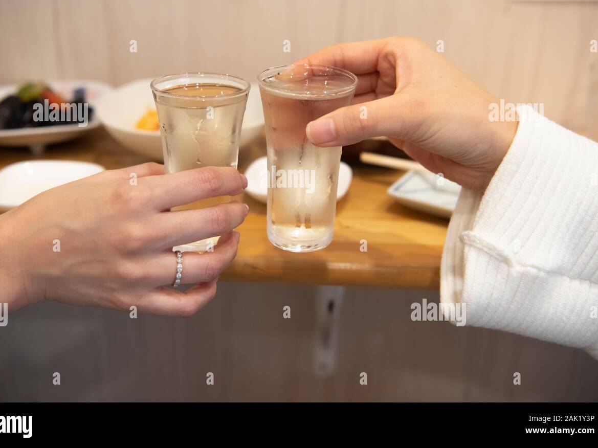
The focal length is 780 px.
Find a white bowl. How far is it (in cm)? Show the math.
Position in the image: (142, 101)
Edge pixels: (98, 115), (263, 120)
Size in the image = sqrt((263 - 98)**2 + (120 - 115)**2) = 165 px
Actual size ~ 13.8 cm
Distance from the camera = focal length * actual size / size in the image = 780 * 13.8 / 165 = 65.2 cm
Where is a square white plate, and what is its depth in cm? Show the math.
Position in the image: (426, 193)
Edge pixels: (391, 185), (457, 200)
Size in the image = sqrt((457 - 391)**2 + (200 - 185)**2) = 68 px
Actual size ~ 5.2 cm
Distance from the camera = focal length * actual size / size in the image = 780 * 5.2 / 68 = 59.6 cm
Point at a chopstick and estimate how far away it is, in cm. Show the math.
Position in the image: (391, 162)
Edge pixels: (359, 156), (427, 170)
Size in the image = sqrt((427 - 359)**2 + (170 - 156)**2) = 69 px
Actual size ~ 5.8 cm
Distance from the camera = focal length * actual size / size in the image = 780 * 5.8 / 69 = 65.6 cm
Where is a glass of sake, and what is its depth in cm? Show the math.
Position in the image: (299, 156)
Edge pixels: (299, 251), (304, 64)
Size in the image = sqrt((304 - 299)**2 + (251 - 64)**2) = 187 px
Actual size ~ 11.3 cm
Distance from the camera = focal length * actual size / size in the image = 780 * 11.3 / 187 = 47.1 cm
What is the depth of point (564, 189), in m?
0.482
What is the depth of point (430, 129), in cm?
46.9
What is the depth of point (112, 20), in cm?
70.0
